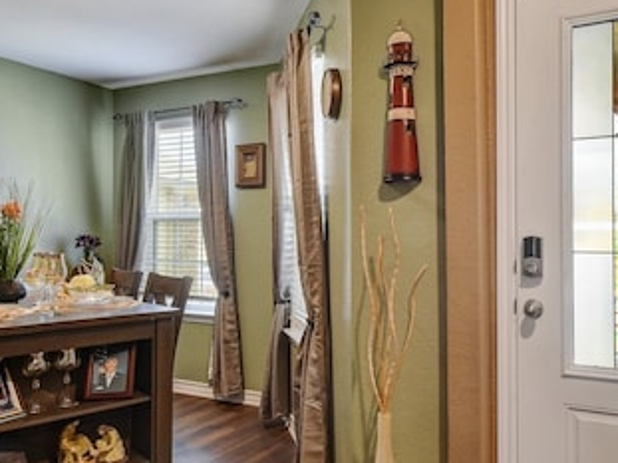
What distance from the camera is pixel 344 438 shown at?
2.28m

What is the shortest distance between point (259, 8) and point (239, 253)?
1721mm

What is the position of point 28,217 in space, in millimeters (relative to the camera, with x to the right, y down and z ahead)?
(-1947, -98, 4207)

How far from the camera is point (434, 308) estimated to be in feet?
6.32

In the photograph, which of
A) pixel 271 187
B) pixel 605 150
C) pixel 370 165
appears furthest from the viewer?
pixel 271 187

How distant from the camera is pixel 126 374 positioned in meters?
1.99

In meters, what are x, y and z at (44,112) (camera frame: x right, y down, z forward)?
(-1.89, -0.87, 4.32)

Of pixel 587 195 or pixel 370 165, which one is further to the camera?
pixel 370 165

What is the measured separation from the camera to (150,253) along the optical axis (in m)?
4.59

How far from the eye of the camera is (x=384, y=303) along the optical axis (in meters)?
2.04

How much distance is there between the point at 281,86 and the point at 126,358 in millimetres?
1954

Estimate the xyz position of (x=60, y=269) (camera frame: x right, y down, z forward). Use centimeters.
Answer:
(-98, 15, 237)

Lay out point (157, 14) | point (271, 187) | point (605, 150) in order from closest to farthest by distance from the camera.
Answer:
1. point (605, 150)
2. point (157, 14)
3. point (271, 187)

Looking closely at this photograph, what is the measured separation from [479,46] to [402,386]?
4.10 feet

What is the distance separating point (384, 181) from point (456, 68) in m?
0.49

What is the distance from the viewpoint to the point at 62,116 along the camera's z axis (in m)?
4.44

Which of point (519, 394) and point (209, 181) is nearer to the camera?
point (519, 394)

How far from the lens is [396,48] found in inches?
76.3

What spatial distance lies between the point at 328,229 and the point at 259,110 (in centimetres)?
177

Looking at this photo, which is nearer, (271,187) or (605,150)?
(605,150)

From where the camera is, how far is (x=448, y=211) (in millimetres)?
1821

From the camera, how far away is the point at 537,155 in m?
1.76

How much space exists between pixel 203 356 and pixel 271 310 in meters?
0.76
